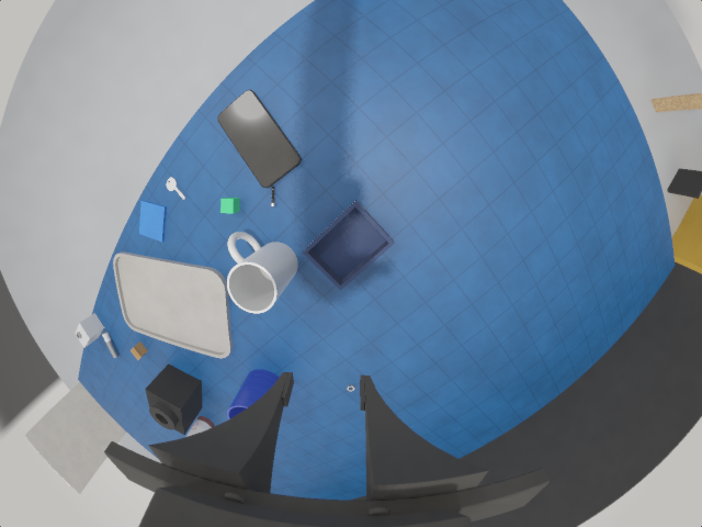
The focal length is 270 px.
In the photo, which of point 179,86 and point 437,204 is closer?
point 437,204

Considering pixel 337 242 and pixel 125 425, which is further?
pixel 125 425

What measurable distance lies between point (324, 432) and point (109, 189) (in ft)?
6.472

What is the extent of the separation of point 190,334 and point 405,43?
0.614 m

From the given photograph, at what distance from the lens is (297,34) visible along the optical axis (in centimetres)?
29.4

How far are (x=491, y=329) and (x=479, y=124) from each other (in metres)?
0.329

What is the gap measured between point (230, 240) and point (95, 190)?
2.013 m

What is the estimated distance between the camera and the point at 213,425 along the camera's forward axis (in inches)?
21.07

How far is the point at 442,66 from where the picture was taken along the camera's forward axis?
29.9cm

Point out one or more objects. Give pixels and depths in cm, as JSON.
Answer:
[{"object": "tray", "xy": [348, 245], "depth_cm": 38.3}, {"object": "key", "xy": [173, 187], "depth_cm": 36.8}, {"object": "tile", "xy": [153, 221], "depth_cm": 38.6}, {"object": "phone", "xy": [259, 138], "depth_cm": 33.9}, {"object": "block", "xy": [229, 204], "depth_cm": 35.6}, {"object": "mug", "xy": [253, 280], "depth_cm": 37.1}]

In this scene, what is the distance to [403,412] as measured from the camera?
1.573 feet

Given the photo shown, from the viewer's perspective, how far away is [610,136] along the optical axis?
0.294m

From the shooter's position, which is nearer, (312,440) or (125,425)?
(312,440)

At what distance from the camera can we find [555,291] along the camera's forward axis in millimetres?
387

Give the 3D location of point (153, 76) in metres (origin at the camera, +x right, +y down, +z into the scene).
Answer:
(-1.206, -1.139, 1.066)

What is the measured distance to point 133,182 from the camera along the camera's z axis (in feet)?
4.175

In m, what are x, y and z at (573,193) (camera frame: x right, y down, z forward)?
(0.368, -0.115, 0.336)

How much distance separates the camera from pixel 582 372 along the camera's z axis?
44.1cm
